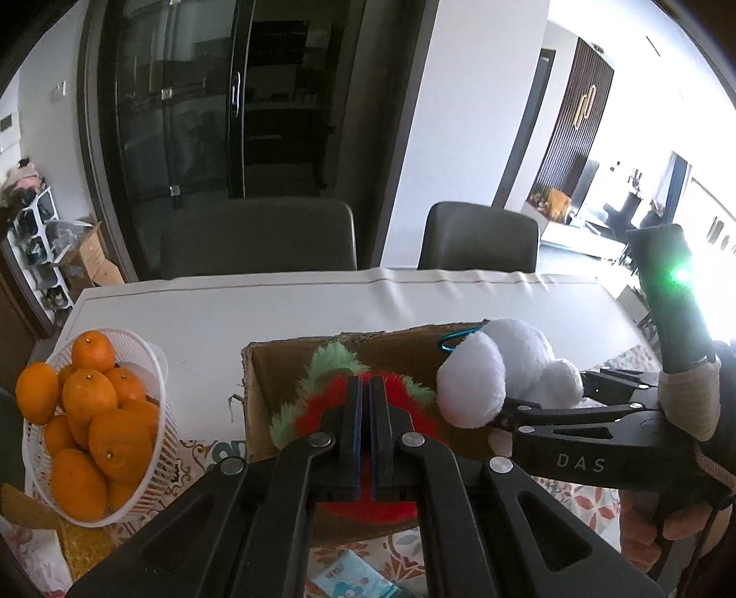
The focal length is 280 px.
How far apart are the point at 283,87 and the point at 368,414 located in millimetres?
3395

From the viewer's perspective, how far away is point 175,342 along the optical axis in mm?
354

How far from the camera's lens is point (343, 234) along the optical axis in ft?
1.618

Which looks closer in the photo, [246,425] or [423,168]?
[246,425]

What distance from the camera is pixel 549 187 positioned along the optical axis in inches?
87.96

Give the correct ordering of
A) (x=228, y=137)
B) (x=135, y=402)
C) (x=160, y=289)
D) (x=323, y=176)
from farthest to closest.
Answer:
(x=323, y=176), (x=228, y=137), (x=160, y=289), (x=135, y=402)

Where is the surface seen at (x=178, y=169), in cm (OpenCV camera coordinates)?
(-89.3, -68.9, 100.7)

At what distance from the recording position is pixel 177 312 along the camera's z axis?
391 mm

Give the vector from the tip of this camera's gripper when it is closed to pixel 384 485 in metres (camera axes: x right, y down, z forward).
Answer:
(0.005, 0.010, -0.067)

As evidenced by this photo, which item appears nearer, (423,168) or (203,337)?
(203,337)

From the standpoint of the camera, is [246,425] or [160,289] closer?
[246,425]

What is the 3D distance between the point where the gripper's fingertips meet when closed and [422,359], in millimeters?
147

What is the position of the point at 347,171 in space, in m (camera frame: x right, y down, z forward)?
(-0.092, -0.756, 1.377)

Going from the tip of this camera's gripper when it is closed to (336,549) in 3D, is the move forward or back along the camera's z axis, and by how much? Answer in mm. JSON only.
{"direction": "forward", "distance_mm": 84}

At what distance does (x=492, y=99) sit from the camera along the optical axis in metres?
0.958

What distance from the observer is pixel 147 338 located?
34.5 centimetres

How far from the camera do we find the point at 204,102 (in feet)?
2.692

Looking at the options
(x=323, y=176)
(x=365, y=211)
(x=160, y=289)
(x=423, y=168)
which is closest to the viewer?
(x=160, y=289)

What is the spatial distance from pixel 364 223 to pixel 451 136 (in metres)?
0.732

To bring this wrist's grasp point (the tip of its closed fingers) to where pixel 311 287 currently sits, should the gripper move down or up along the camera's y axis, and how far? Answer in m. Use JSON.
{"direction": "up", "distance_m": 0.078}

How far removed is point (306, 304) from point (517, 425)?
38.1 cm

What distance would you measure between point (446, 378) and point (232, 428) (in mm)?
273

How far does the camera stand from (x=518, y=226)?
24.96 inches

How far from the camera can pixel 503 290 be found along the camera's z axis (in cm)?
56.0

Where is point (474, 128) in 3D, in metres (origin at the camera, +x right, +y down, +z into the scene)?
(0.526, -0.887, 1.076)

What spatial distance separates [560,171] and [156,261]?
349.1 cm

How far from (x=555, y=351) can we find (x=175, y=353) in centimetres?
65.9
